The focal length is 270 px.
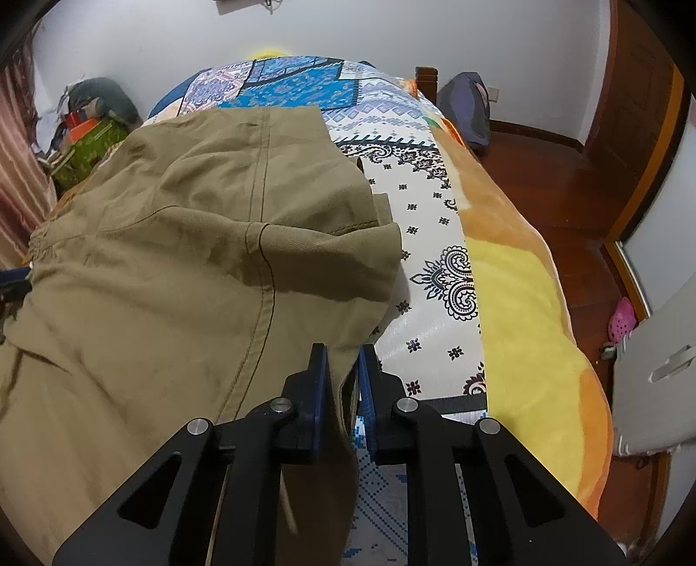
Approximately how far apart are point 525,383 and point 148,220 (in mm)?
231

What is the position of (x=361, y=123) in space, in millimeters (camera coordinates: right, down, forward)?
(24, -177, 247)

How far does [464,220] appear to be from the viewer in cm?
17.1

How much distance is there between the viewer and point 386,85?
322mm

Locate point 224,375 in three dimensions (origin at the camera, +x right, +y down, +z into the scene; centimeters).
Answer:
(-5.0, 3.7, 10.4)

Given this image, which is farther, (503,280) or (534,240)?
(534,240)

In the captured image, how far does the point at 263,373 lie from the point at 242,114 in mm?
269

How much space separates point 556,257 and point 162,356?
1.203 meters

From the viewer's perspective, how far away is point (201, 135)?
200mm

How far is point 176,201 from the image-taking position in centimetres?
13.6

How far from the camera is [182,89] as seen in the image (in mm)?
478

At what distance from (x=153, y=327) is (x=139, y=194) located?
4.79 inches

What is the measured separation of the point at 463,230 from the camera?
0.164m

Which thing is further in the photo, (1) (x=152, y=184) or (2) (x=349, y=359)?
(1) (x=152, y=184)

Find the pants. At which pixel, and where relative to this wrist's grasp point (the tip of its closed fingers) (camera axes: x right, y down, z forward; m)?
(174,261), offset (-0.093, -0.052, 0.000)

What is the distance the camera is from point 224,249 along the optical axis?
129 millimetres

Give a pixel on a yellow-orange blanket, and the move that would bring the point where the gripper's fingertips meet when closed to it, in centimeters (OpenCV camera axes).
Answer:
(522, 327), offset (10.4, -1.5, -0.3)

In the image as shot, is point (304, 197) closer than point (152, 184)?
Yes

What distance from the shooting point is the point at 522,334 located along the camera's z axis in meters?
0.123
